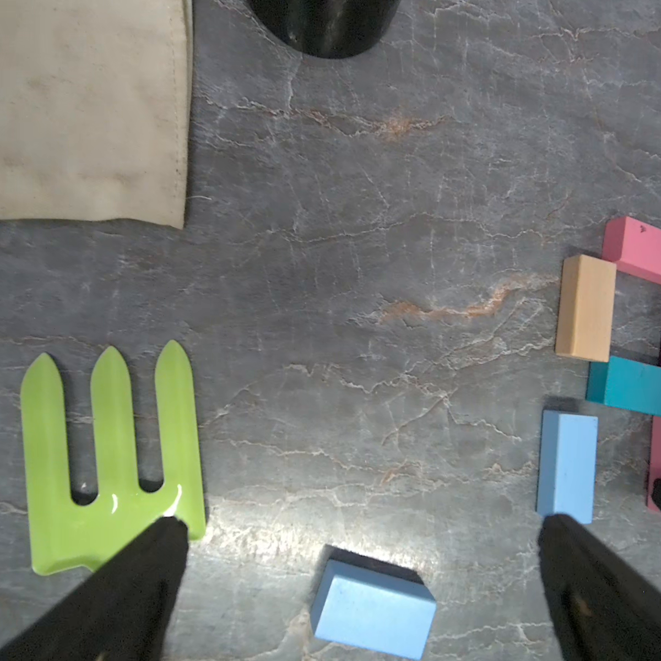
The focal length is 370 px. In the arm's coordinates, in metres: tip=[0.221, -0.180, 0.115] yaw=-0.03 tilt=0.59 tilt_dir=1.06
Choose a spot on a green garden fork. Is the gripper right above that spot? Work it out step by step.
Green garden fork: at (77, 533)
Where the gripper would land: (295, 438)
Gap right in the image ≈ -0.096 m
Gap up in the image ≈ -0.031 m
Image right, in the arm's axes = (cos(yaw), sin(yaw)) = (cos(-0.03), sin(-0.03)) = (1.000, -0.030)
Image up, in the arm's axes = (-sin(yaw), cos(yaw)) = (0.030, 1.000)
Move = gap right × image right + gap up × image up = -0.096 × (1.000, -0.030) + (-0.031) × (0.030, 1.000) = (-0.097, -0.028) m
Goal = tip + move = (0.221, -0.180) + (-0.097, -0.028) = (0.124, -0.208) m
Length of the move = √((-0.097)² + (-0.028)²) = 0.101 m
Lined up (within 0.02 m)? 0.101 ≥ 0.02, so no
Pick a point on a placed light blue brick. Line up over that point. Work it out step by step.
Placed light blue brick: at (374, 611)
Where the gripper would land: (295, 438)
Gap right in the image ≈ 0.038 m
Gap up in the image ≈ -0.081 m
Image right, in the arm's axes = (cos(yaw), sin(yaw)) = (cos(-0.03), sin(-0.03)) = (1.000, -0.030)
Image up, in the arm's axes = (-sin(yaw), cos(yaw)) = (0.030, 1.000)
Move = gap right × image right + gap up × image up = 0.038 × (1.000, -0.030) + (-0.081) × (0.030, 1.000) = (0.036, -0.082) m
Goal = tip + move = (0.221, -0.180) + (0.036, -0.082) = (0.257, -0.262) m
Length of the move = √(0.036² + (-0.082)²) = 0.090 m
Already lined up (within 0.02 m)? 0.090 ≥ 0.02, so no
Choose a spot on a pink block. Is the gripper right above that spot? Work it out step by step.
Pink block: at (646, 251)
Where the gripper would land: (295, 438)
Gap right in the image ≈ 0.225 m
Gap up in the image ≈ 0.102 m
Image right, in the arm's axes = (cos(yaw), sin(yaw)) = (cos(-0.03), sin(-0.03)) = (1.000, -0.030)
Image up, in the arm's axes = (-sin(yaw), cos(yaw)) = (0.030, 1.000)
Move = gap right × image right + gap up × image up = 0.225 × (1.000, -0.030) + 0.102 × (0.030, 1.000) = (0.228, 0.095) m
Goal = tip + move = (0.221, -0.180) + (0.228, 0.095) = (0.449, -0.085) m
Length of the move = √(0.228² + 0.095²) = 0.247 m
Lined up (within 0.02 m)? 0.247 ≥ 0.02, so no
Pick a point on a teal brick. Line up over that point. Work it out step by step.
Teal brick: at (628, 384)
Where the gripper would land: (295, 438)
Gap right in the image ≈ 0.207 m
Gap up in the image ≈ 0.021 m
Image right, in the arm's axes = (cos(yaw), sin(yaw)) = (cos(-0.03), sin(-0.03)) = (1.000, -0.030)
Image up, in the arm's axes = (-sin(yaw), cos(yaw)) = (0.030, 1.000)
Move = gap right × image right + gap up × image up = 0.207 × (1.000, -0.030) + 0.021 × (0.030, 1.000) = (0.208, 0.015) m
Goal = tip + move = (0.221, -0.180) + (0.208, 0.015) = (0.429, -0.165) m
Length of the move = √(0.208² + 0.015²) = 0.209 m
Already lined up (within 0.02 m)? 0.209 ≥ 0.02, so no
